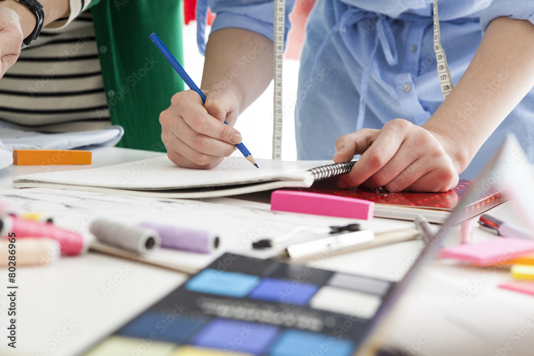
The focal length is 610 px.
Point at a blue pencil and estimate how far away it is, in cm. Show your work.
Pixel: (192, 85)
Opposite edges: (151, 34), (258, 167)
Apparent size = √((258 - 151)² + (167 - 34)²) = 171 px
Real size ≈ 18.1 cm
Distance from the camera = focal length × real size / apparent size = 610 × 18.1 / 171 = 64.6 cm
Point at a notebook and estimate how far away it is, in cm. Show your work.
Pixel: (187, 180)
Opposite edges: (16, 182), (353, 164)
Apparent size = √((353 - 16)² + (182 - 164)²) = 337 px
Real size ≈ 30.2 cm
Distance from the camera = focal length × real size / apparent size = 610 × 30.2 / 337 = 54.7 cm
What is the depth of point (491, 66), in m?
0.60
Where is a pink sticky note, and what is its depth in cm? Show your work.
Pixel: (321, 204)
Opposite edges: (271, 199), (373, 210)
Apparent size = √((373 - 271)² + (210 - 199)²) = 103 px
Real size ≈ 8.2 cm
Distance from the camera = focal length × real size / apparent size = 610 × 8.2 / 103 = 48.6 cm
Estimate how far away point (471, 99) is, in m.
0.60
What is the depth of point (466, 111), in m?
0.60
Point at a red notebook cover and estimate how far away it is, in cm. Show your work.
Pixel: (413, 200)
Opposite edges: (289, 189), (505, 200)
Apparent size = √((505 - 289)² + (200 - 189)²) = 216 px
Real size ≈ 18.7 cm
Distance from the camera = focal length × real size / apparent size = 610 × 18.7 / 216 = 52.8 cm
